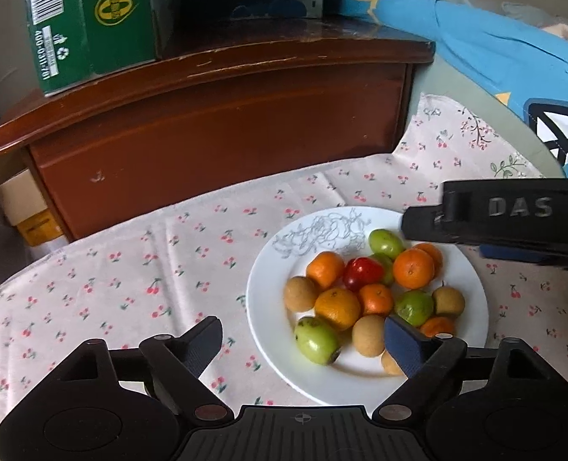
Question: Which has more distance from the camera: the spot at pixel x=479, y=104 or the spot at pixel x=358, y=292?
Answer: the spot at pixel x=479, y=104

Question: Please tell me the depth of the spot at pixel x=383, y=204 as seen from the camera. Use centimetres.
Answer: 34.3 cm

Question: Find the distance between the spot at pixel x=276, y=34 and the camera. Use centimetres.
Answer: 28.2 cm

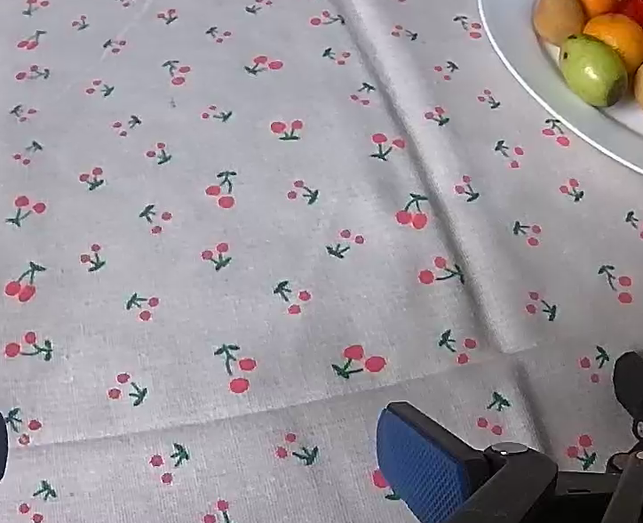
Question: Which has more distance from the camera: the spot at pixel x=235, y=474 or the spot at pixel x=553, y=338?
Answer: the spot at pixel x=553, y=338

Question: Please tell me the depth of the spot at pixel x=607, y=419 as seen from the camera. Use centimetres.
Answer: 21.7 cm

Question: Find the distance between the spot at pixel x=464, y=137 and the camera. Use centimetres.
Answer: 28.5 cm

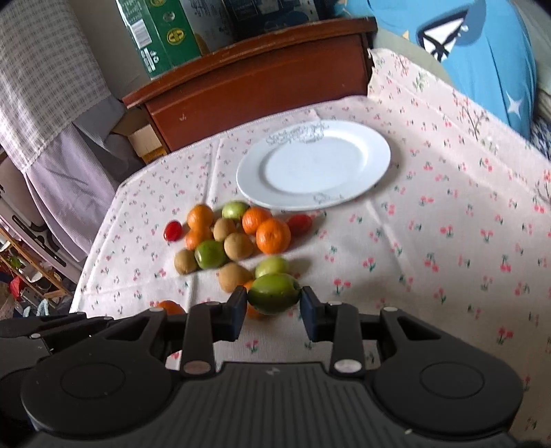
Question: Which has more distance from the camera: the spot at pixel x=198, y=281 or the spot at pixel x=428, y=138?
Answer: the spot at pixel x=428, y=138

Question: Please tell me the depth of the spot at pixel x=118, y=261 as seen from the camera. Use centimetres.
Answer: 32.4 cm

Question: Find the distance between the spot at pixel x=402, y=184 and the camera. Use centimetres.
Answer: 26.3 cm

